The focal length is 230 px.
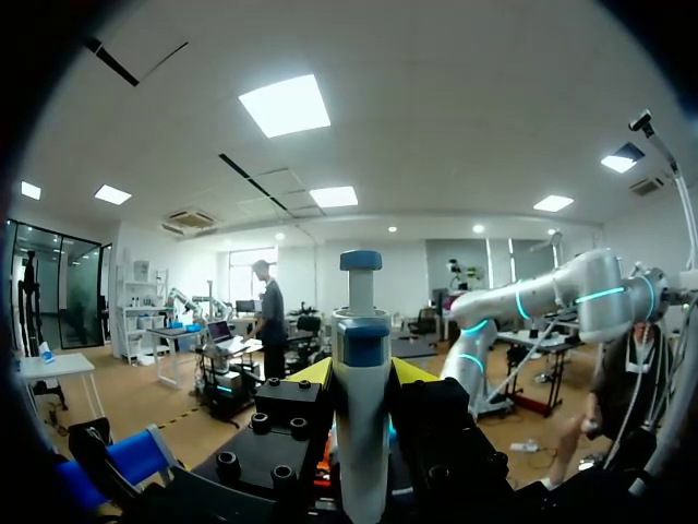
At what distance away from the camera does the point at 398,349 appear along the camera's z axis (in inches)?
77.73

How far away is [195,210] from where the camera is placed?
296.8cm

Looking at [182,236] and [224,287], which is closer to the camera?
[182,236]

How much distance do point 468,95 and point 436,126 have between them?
47.5cm

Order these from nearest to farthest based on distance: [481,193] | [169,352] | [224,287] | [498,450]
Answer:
[498,450]
[481,193]
[169,352]
[224,287]

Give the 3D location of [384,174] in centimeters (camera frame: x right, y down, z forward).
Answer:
(28.5, -120.7, 262.2)

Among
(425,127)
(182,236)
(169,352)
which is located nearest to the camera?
(425,127)

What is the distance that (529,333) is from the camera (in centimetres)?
203.4

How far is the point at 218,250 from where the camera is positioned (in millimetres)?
5426

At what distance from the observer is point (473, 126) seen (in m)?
1.609

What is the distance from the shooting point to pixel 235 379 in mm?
2191

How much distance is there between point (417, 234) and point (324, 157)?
10.437ft

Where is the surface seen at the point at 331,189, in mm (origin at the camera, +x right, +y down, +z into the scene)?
(-399, -1127, 2942)

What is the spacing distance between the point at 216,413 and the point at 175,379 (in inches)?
48.15

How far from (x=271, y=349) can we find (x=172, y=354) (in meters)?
1.541

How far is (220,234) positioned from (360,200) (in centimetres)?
285.2

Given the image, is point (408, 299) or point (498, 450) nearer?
point (498, 450)

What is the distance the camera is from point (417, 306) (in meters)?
5.244

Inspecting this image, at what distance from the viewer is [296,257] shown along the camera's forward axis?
18.142 feet

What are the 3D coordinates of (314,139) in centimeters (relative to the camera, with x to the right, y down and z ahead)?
(-43.2, -125.7, 187.7)

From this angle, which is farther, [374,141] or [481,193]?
[481,193]

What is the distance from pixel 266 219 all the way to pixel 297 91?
305.4cm

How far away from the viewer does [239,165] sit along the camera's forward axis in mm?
2086
